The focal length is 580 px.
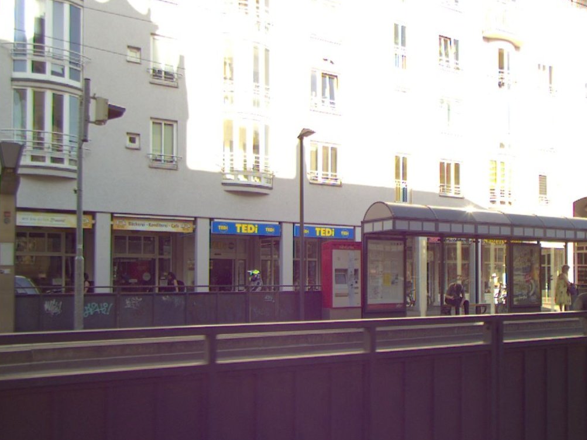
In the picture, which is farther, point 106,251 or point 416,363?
point 106,251

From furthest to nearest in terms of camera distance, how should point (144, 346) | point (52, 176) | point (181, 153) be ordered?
1. point (181, 153)
2. point (52, 176)
3. point (144, 346)

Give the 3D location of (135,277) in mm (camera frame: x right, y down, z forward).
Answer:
(-6468, 2303, 24053)

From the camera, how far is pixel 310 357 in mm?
10403

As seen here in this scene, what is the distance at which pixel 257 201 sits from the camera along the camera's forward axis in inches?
843

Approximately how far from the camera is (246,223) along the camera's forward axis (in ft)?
69.4

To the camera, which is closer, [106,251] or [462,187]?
[106,251]

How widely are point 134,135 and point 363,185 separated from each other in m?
9.13

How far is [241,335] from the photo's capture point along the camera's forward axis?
10.9 meters

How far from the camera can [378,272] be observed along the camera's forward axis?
14.7 metres

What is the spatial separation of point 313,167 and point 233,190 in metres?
3.71

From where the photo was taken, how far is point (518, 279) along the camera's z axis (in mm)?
17005

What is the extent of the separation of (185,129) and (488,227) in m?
10.9

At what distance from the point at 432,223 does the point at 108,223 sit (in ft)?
41.9

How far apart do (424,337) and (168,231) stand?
1304 centimetres

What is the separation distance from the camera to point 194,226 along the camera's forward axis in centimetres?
2018

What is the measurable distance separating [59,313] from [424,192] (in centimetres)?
1744

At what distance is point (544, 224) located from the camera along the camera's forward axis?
622 inches

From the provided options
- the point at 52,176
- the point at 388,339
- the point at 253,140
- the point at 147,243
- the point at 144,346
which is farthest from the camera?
the point at 147,243

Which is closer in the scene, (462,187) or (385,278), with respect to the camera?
(385,278)

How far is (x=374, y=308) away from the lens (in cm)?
1467

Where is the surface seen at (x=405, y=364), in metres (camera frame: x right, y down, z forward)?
(1.84, 2.28, 9.22)

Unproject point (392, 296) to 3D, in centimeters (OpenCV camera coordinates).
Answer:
(262, 192, 1491)
